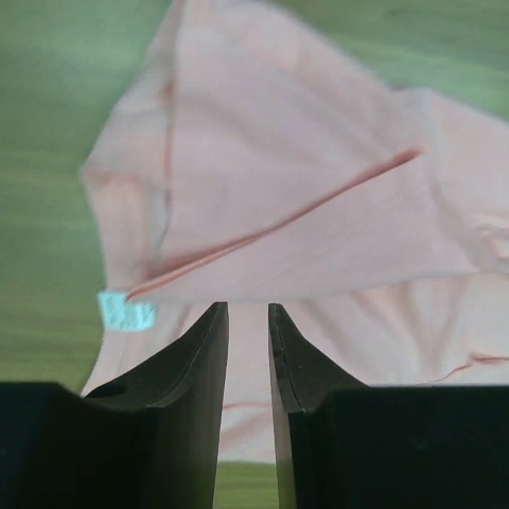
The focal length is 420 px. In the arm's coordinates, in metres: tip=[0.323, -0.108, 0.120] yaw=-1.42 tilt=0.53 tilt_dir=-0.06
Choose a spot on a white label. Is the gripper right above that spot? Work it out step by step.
White label: pixel (121, 315)
Going straight down, the gripper lands at: (233, 230)
Gap right in the picture ≈ -0.071 m
Gap up in the picture ≈ -0.053 m
Picture right, in the arm's axes = (cos(yaw), sin(yaw)) = (cos(-1.42), sin(-1.42)) = (0.150, -0.989)
Picture up, in the arm's axes = (-sin(yaw), cos(yaw)) = (0.989, 0.150)
Move = gap right × picture right + gap up × picture up = -0.071 × (0.150, -0.989) + (-0.053) × (0.989, 0.150) = (-0.063, 0.062) m
Target = tip + move = (0.323, -0.108) + (-0.063, 0.062) = (0.260, -0.046) m
Length of the move = √((-0.063)² + 0.062²) = 0.088 m
Lined up (within 0.02 m)? 0.088 ≥ 0.02, so no
